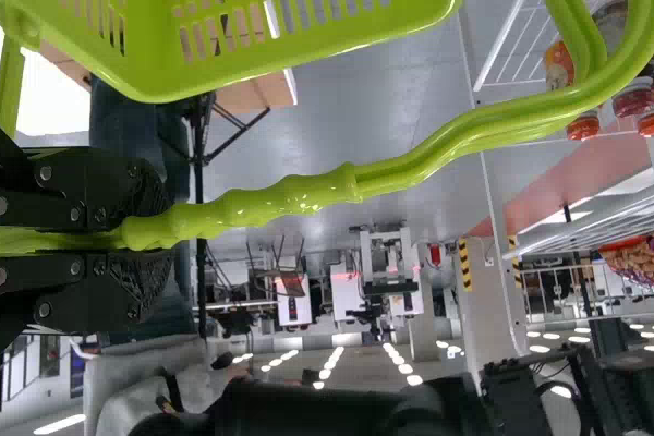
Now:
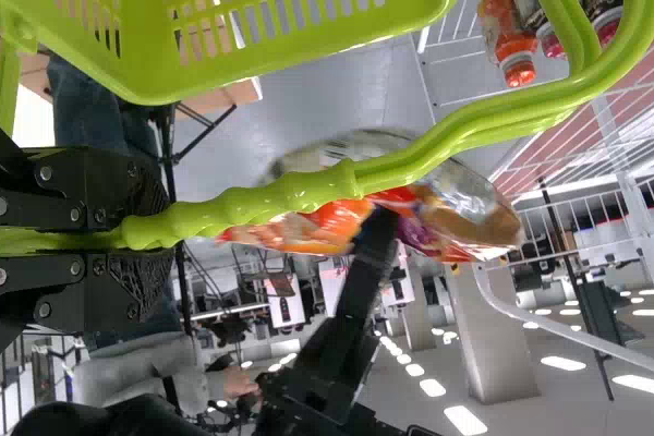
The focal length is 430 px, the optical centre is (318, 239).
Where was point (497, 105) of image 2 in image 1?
moved
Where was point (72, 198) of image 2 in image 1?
on the gripper
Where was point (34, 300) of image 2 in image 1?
on the gripper
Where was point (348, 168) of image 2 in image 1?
moved
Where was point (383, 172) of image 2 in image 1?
moved
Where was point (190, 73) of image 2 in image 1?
moved
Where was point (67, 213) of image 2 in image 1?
on the gripper
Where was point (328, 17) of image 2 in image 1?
moved
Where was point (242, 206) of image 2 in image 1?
moved
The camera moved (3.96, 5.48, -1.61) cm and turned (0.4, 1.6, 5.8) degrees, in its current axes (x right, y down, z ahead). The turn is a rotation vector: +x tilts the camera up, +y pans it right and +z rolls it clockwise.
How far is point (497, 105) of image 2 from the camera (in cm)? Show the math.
In image 1: it moved, so can't triangulate
Estimated depth: about 15.4 cm
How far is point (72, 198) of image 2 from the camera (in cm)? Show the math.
In image 1: it moves with the camera, so can't triangulate
Estimated depth: about 14.2 cm
